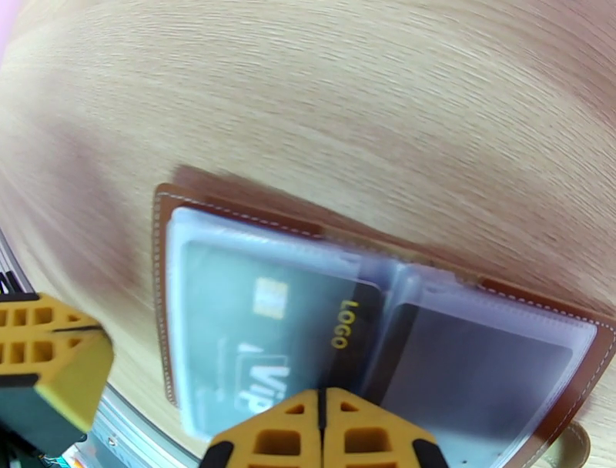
Operator: Taking the point where the gripper's fingers meet when closed as the origin, give the x, y, z location of the dark credit card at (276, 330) in cm along the camera axes, x right, y down, z forward.
Robot: (-1.4, -2.5, -0.3)
